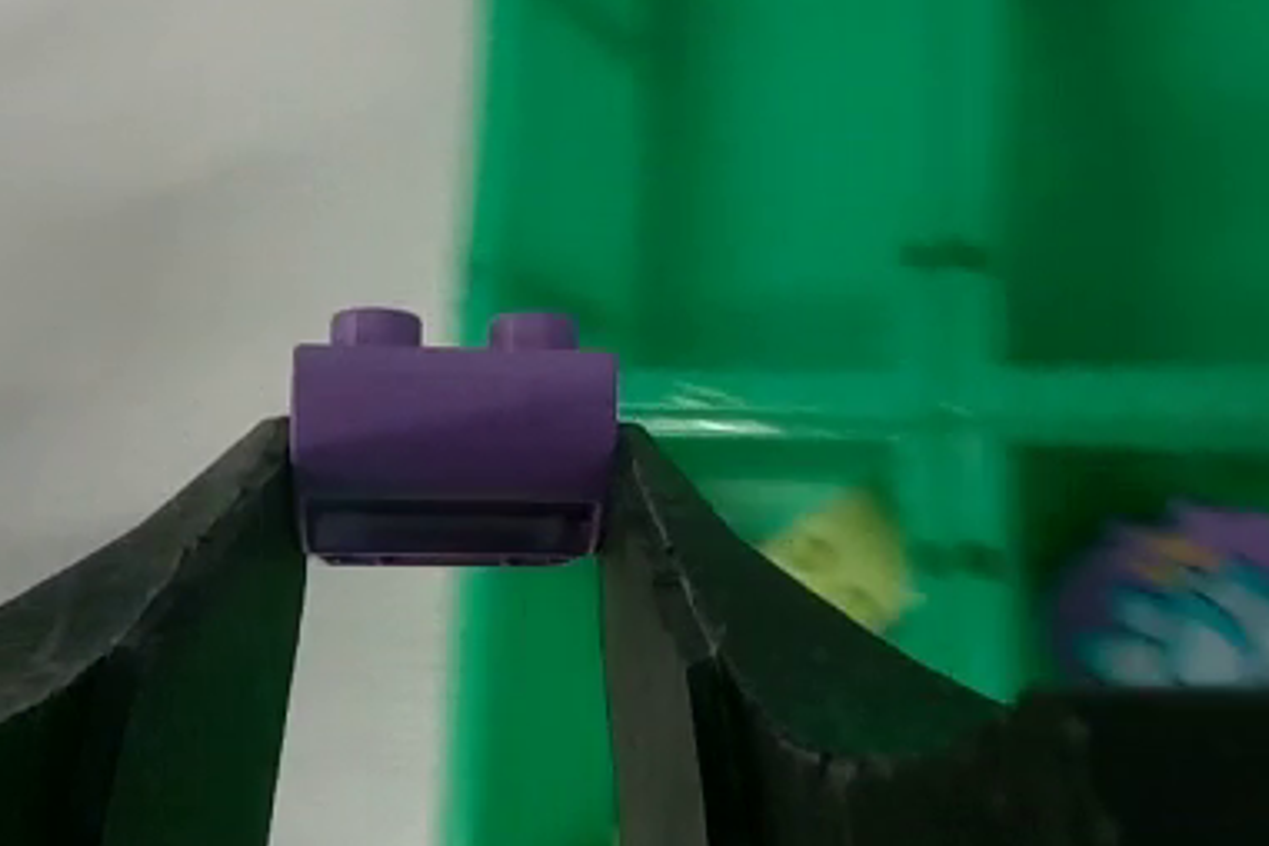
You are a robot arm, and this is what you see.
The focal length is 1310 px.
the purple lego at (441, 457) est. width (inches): 1.3
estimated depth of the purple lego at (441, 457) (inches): 5.1
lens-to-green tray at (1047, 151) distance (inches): 13.5
